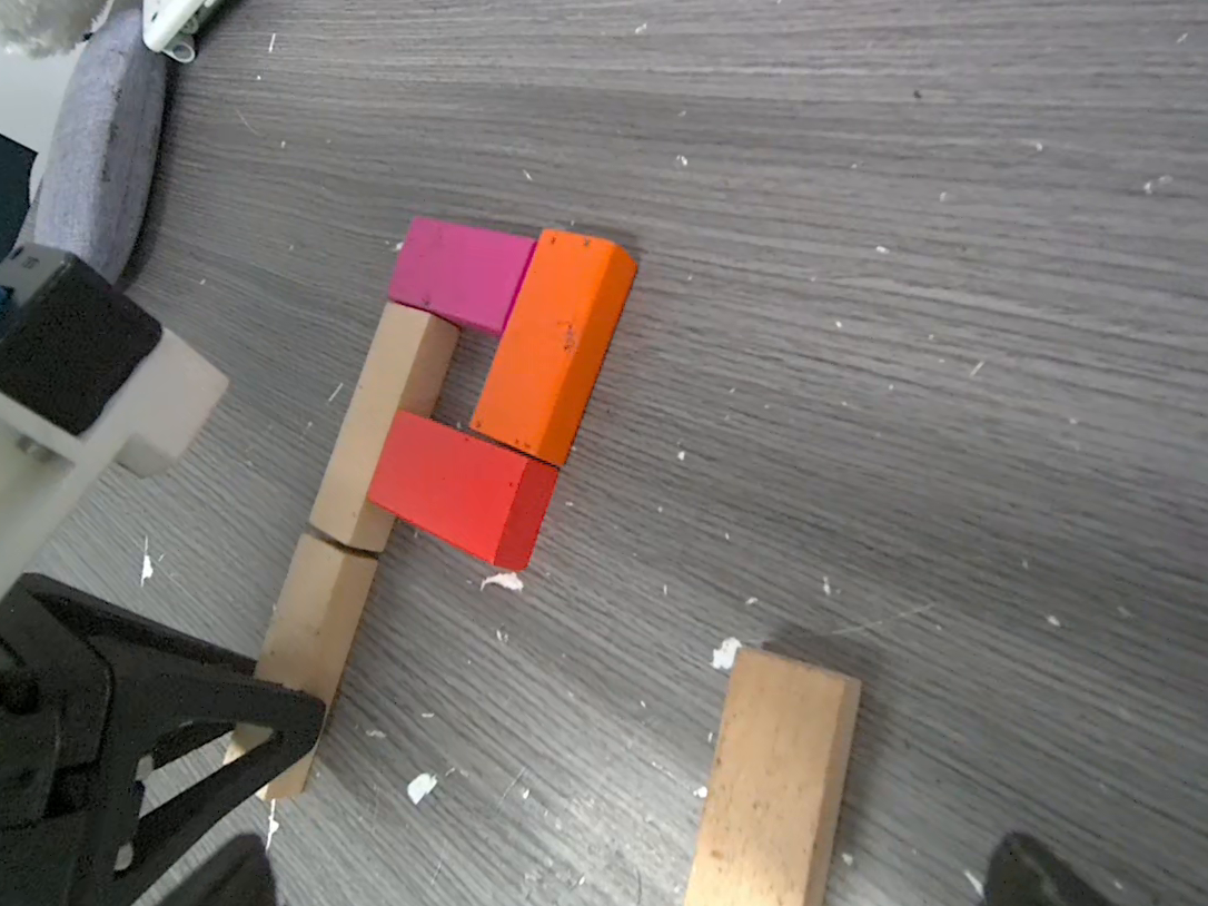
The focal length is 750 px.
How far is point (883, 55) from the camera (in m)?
0.19
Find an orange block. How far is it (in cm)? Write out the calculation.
Pixel: (582, 272)
Edges: (515, 448), (593, 238)
Size in the image = √((593 − 515)² + (448 − 238)²) = 224 px
True size ≈ 5.9 cm
Depth = focal length × true size / size in the image = 750 × 5.9 / 224 = 19.8 cm
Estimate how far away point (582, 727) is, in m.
0.20
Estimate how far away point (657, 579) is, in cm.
19.3
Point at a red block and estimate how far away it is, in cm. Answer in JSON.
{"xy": [455, 484], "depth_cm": 21.8}
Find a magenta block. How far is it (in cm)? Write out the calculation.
Pixel: (463, 266)
Edges: (442, 316), (475, 229)
Size in the image = √((475 − 442)² + (316 − 229)²) = 93 px
True size ≈ 2.8 cm
Depth = focal length × true size / size in the image = 750 × 2.8 / 93 = 22.6 cm
